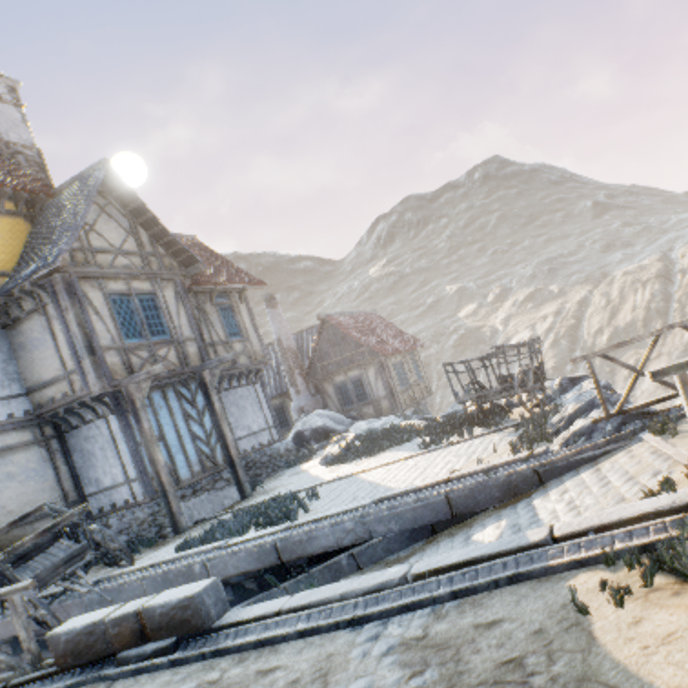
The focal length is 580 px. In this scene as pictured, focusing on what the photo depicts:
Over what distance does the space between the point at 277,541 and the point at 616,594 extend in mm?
7049

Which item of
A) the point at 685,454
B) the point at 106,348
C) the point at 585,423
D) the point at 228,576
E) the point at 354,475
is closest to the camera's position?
the point at 685,454

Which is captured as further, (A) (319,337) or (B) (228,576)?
(A) (319,337)

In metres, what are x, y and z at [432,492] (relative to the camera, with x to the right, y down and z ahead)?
(1.43, 2.37, 9.04)

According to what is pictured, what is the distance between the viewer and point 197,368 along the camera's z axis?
58.3 feet

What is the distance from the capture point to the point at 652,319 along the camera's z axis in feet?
166

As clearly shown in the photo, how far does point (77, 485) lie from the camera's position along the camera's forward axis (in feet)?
53.7

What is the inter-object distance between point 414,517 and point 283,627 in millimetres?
3542

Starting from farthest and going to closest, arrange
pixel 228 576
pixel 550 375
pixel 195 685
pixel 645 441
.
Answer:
pixel 550 375 → pixel 228 576 → pixel 645 441 → pixel 195 685

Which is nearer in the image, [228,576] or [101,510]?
[228,576]

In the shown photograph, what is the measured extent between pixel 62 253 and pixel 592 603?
14.3 meters

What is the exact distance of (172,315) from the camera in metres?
17.9

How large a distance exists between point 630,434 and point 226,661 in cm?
573

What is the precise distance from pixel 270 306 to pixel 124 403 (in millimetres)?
15935

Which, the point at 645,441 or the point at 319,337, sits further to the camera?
the point at 319,337

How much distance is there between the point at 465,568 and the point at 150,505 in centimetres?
1183

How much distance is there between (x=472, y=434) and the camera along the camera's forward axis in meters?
13.0

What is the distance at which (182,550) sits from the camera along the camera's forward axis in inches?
477

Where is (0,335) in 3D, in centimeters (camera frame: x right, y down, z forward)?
(-846, -15, 1620)

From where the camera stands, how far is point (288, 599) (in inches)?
243

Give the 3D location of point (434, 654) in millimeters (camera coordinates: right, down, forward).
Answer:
(666, 2265, 4105)

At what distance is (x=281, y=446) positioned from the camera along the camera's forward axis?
22.5m

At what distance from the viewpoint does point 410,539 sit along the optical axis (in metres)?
8.98
